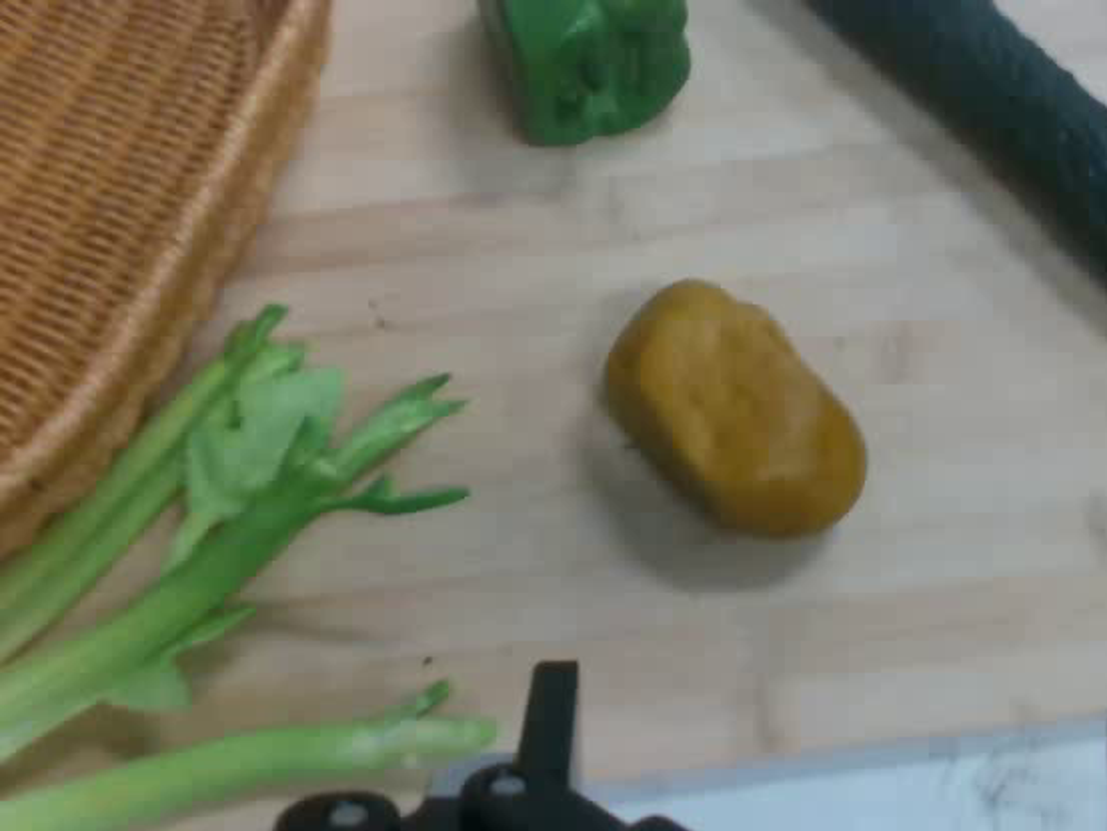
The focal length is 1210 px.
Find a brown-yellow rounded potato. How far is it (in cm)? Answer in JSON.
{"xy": [735, 407], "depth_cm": 36.5}
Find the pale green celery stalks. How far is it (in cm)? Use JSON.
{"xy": [201, 581], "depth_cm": 35.4}
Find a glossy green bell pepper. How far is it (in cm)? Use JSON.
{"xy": [587, 65], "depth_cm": 40.8}
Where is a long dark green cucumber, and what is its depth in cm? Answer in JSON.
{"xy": [1079, 159], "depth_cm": 41.6}
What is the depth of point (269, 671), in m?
0.384
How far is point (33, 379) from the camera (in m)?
0.414
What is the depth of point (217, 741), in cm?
36.2
